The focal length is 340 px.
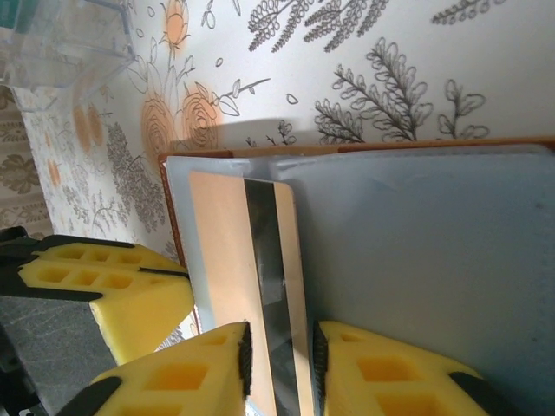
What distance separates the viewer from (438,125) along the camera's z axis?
0.212ft

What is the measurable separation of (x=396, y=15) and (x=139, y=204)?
7.12 inches

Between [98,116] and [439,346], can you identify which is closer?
[439,346]

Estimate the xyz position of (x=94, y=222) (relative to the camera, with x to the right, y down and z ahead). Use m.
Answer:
(-0.174, 0.014, 0.314)

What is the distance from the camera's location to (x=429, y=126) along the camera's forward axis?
0.216 feet

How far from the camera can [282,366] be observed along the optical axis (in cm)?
10.3

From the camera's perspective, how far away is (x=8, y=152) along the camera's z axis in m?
0.56

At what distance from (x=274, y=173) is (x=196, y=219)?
0.162 ft

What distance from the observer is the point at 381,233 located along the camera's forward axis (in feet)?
0.23

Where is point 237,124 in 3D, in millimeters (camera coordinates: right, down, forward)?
(-14, -28, 112)

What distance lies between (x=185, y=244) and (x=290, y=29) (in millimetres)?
90

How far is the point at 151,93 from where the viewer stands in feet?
0.51

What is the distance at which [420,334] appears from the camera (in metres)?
0.07

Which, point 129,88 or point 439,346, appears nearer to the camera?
point 439,346

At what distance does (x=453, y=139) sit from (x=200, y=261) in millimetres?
97

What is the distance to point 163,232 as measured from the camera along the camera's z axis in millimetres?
186

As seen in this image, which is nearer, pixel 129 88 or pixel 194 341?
pixel 194 341
